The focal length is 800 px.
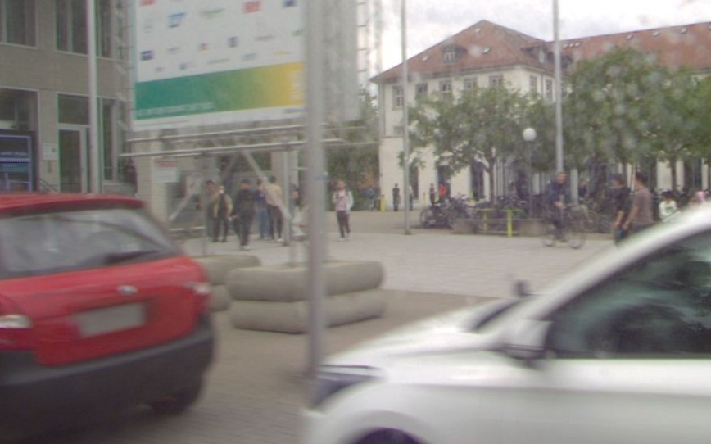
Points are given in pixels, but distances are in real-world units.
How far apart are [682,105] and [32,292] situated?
76.4 feet

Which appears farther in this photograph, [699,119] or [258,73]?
[699,119]

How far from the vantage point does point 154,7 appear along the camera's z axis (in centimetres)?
1015

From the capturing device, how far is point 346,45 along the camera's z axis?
29.9 feet

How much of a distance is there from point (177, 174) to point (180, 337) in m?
5.14

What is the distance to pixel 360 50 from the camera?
903cm

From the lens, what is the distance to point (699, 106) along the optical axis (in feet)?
93.5

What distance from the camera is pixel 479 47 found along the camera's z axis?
69412mm

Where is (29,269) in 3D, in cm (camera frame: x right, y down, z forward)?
(-190, 26, 518)

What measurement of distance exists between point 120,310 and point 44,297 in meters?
0.44

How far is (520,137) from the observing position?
93.8ft

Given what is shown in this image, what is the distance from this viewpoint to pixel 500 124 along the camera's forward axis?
2704cm

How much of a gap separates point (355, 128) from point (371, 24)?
3.71 ft

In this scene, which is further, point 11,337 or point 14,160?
point 14,160

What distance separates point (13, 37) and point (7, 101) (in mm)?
2442

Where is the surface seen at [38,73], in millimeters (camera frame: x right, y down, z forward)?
(-10060, -4659, 27881)

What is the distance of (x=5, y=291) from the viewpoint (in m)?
4.53

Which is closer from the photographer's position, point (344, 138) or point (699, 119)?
point (344, 138)

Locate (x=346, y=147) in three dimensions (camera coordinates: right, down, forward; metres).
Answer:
(-0.08, -0.83, 9.22)

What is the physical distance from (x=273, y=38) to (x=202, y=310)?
4370 mm

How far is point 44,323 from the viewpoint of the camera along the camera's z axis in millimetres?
4577

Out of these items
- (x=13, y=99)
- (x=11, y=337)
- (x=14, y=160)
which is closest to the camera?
(x=11, y=337)

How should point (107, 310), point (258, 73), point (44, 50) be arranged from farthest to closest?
point (44, 50) > point (258, 73) > point (107, 310)
